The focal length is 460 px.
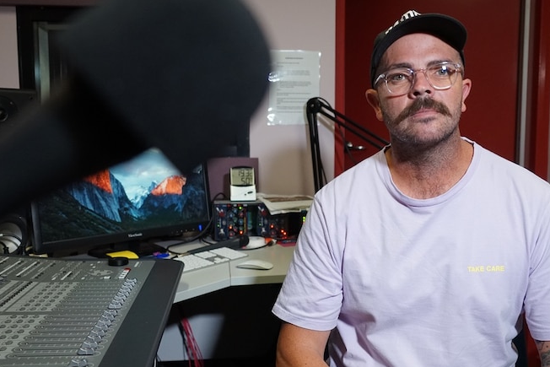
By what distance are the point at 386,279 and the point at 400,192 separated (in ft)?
0.75

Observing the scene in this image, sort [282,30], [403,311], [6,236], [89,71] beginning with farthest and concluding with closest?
[282,30]
[6,236]
[403,311]
[89,71]

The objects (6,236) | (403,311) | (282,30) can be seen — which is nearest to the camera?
(403,311)

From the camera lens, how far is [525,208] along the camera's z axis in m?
1.14

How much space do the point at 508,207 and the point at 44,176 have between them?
116 centimetres

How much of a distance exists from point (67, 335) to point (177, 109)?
667mm

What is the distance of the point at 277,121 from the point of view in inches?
90.4

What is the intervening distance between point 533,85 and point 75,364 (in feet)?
8.87

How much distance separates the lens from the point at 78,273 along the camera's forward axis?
3.71ft

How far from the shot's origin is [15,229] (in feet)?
5.13

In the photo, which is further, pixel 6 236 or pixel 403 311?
pixel 6 236

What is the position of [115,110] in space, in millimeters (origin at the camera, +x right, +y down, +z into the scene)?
(-84, -39, 251)

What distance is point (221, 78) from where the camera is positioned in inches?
10.4

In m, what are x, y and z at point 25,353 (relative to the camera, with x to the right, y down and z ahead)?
(-0.38, 0.26, 0.72)

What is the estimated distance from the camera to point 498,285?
1.12 meters

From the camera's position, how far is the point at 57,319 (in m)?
0.85

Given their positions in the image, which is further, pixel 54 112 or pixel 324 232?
pixel 324 232

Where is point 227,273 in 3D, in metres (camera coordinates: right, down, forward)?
(-0.15, 0.29, 1.52)

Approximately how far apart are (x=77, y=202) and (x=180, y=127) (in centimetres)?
142

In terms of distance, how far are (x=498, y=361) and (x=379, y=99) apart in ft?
2.45

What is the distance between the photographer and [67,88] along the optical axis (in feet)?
0.80

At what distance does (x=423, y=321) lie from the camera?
44.3 inches

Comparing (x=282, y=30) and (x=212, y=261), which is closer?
(x=212, y=261)
